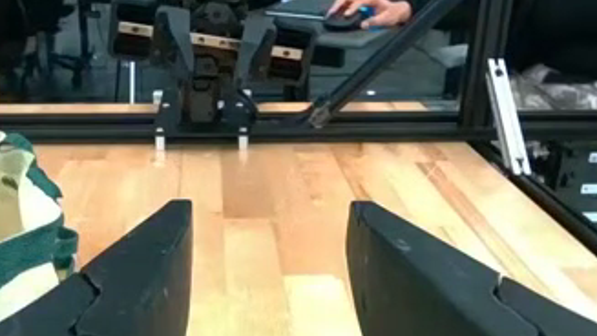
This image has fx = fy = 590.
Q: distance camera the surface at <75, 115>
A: 81.4 centimeters
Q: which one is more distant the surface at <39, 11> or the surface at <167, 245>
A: The surface at <39, 11>
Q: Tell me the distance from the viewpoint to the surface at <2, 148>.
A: 36.7 centimeters
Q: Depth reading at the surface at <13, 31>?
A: 242.1 centimeters
